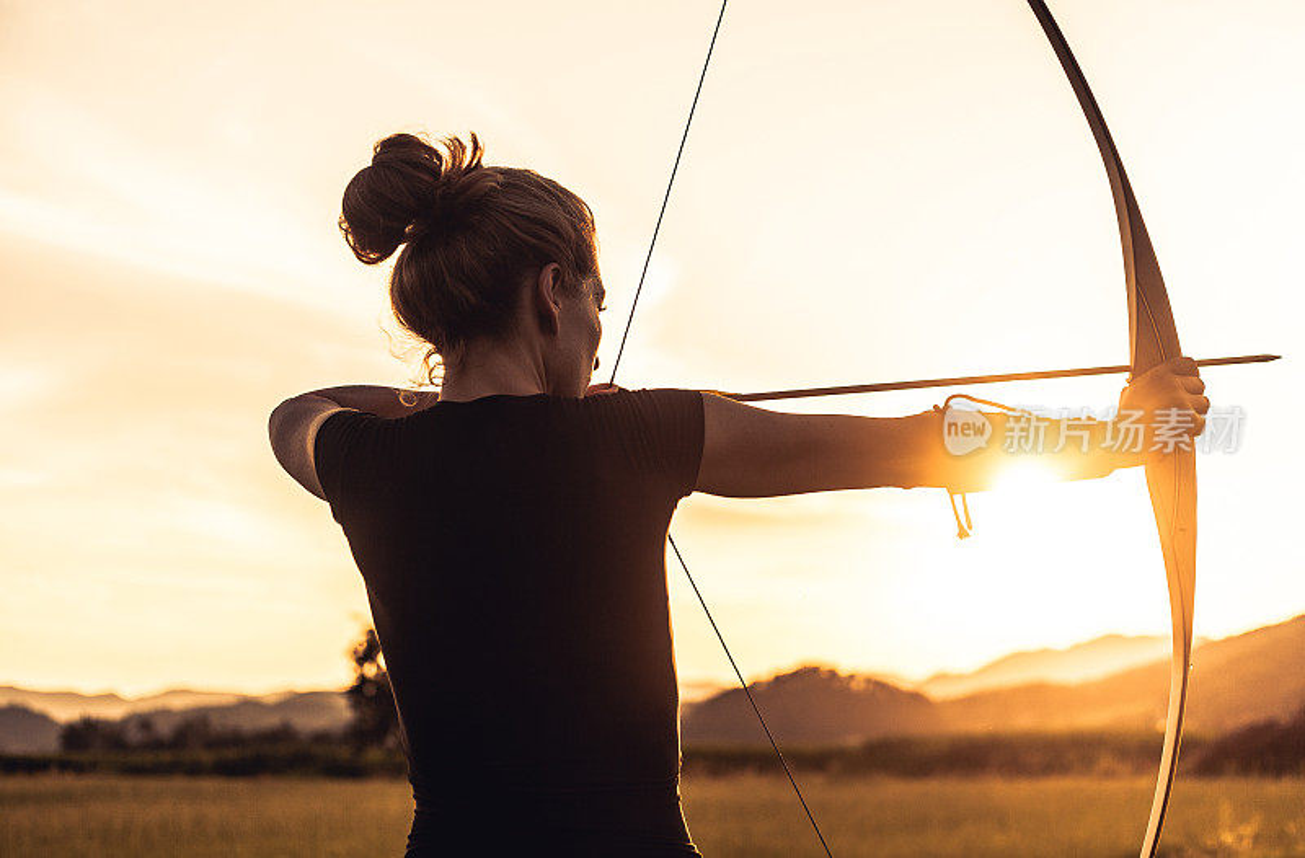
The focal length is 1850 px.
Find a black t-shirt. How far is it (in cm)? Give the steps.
Location: (521, 579)
Opposite edges: (485, 397), (563, 788)
Size in pixels = sqrt((563 - 485)^2 + (788 - 397)^2) = 399 px
True size: about 39.0 cm
Distance = focal length * true size / size in pixels = 1850 * 39.0 / 399 = 180.8 cm
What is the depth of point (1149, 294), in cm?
266.4
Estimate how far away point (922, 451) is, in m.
1.951
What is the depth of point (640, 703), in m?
1.796
